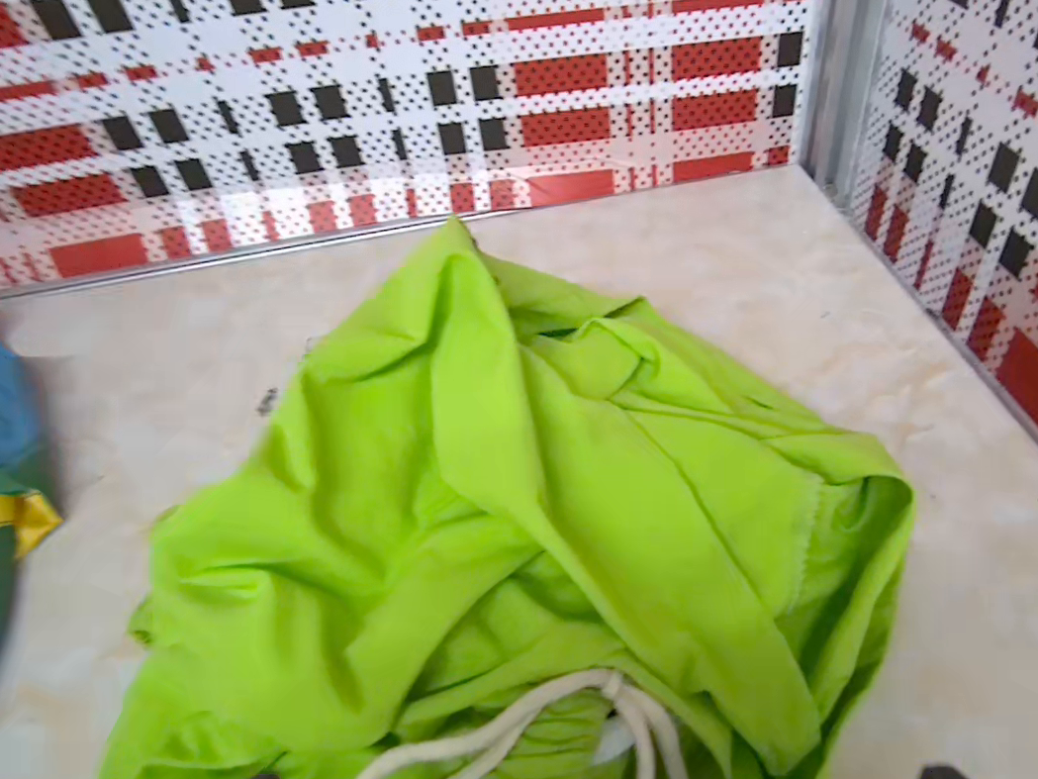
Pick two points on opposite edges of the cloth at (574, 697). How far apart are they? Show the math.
Physical size: about 21.5 cm
Endpoints: (152, 568), (823, 774)
Size in the image = sqrt((823 - 152)^2 + (774 - 568)^2) = 702 px
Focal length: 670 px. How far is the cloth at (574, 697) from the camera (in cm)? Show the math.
Depth = focal length * physical size / size in the image = 670 * 21.5 / 702 = 20.5 cm
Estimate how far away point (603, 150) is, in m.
0.517
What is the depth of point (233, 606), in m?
0.198
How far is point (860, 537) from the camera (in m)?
0.222
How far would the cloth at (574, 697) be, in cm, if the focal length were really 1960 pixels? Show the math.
Depth = focal length * physical size / size in the image = 1960 * 21.5 / 702 = 60.0 cm
